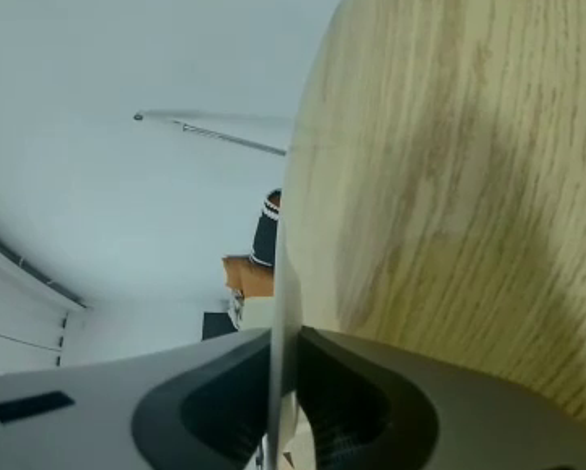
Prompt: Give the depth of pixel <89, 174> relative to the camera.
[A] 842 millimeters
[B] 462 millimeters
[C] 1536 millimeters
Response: A

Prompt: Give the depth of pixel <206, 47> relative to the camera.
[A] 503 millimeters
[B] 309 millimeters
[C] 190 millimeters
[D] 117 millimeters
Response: A

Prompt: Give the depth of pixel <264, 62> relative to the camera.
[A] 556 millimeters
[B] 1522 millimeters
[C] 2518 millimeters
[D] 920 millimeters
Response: A

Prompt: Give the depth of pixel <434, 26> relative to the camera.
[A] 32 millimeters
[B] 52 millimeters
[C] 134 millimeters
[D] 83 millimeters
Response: D

